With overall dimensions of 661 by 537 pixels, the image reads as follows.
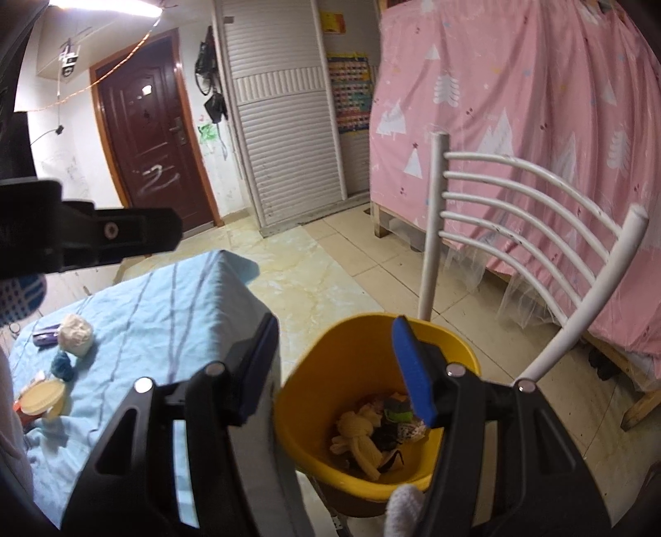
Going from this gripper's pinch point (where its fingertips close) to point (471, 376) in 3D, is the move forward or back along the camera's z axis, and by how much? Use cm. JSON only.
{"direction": "back", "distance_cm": 5.9}

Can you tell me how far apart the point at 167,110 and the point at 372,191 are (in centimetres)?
193.3

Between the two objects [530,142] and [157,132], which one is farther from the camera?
[157,132]

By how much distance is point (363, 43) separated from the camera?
5.025ft

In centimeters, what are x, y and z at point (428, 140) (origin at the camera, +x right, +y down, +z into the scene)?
(44.6, -57.2, 105.8)

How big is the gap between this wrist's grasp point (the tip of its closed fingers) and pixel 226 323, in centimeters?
14.6

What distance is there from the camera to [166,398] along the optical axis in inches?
2.47

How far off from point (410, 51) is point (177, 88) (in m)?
1.927

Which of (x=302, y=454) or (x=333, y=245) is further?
(x=333, y=245)

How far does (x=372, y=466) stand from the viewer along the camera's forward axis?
0.959ft

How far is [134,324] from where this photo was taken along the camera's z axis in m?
0.210

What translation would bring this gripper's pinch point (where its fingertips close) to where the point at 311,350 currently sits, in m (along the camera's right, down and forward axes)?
(-0.030, 0.077, 0.175)

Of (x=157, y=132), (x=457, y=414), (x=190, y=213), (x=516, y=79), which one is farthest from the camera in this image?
(x=190, y=213)

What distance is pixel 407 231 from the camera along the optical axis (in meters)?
1.564

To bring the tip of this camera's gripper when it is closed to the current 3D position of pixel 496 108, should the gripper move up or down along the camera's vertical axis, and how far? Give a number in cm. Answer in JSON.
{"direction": "up", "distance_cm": 65.0}

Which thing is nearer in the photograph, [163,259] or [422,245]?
[422,245]

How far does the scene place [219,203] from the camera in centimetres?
224.4

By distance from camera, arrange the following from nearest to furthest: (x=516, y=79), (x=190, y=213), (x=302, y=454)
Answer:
(x=302, y=454), (x=516, y=79), (x=190, y=213)

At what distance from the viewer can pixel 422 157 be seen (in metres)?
1.120

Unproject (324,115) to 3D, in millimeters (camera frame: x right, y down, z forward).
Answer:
(-79, -1096, 1698)

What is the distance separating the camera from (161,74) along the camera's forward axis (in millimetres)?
1386

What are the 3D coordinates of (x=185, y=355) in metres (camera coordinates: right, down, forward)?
(-0.125, 0.080, 0.177)

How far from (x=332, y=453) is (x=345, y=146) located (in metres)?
2.045

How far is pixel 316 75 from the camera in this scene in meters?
1.510

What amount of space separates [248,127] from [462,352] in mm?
1768

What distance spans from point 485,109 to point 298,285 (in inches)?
51.55

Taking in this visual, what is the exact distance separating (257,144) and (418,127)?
109.0 cm
